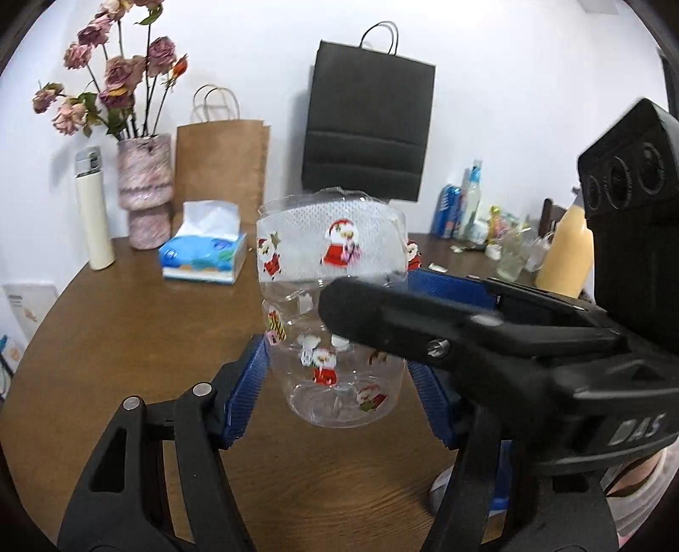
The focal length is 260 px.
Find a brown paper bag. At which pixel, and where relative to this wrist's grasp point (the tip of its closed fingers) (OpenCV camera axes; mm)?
(221,170), offset (-233, -234, 329)

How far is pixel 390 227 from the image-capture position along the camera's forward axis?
87 millimetres

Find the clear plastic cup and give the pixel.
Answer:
(301, 364)

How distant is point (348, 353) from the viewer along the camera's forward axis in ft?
0.29

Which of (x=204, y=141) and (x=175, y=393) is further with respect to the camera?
(x=204, y=141)

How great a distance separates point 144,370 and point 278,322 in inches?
9.93

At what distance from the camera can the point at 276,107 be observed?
1.607 feet

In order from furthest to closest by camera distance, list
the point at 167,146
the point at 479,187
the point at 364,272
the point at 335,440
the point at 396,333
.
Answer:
the point at 479,187 > the point at 167,146 > the point at 335,440 > the point at 364,272 > the point at 396,333

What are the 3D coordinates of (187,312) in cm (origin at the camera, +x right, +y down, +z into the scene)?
(-21.1, 5.9, 32.1)

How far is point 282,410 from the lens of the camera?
0.739 ft

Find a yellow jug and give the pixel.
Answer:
(565, 255)

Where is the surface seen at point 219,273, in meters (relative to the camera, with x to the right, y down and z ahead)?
(-0.186, 0.005, 0.383)

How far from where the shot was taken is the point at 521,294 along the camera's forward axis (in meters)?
0.11

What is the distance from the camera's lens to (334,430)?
0.21 metres

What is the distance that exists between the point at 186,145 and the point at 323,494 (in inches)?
23.92

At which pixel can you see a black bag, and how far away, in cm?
(365, 128), 45.7 cm

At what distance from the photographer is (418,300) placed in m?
0.06

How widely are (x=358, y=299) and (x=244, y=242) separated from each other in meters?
0.42

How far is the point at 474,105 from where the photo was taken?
598 mm

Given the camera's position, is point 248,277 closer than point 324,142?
Yes

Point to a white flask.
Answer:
(93, 221)

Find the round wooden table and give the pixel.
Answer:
[106, 340]

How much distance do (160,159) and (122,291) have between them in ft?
0.85
